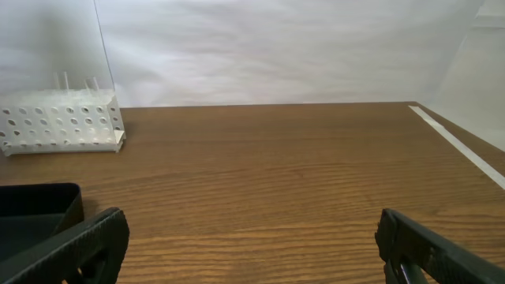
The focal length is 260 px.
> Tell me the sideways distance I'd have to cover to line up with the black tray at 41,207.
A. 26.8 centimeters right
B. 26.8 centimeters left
B
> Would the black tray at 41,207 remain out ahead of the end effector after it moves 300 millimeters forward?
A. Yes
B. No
B
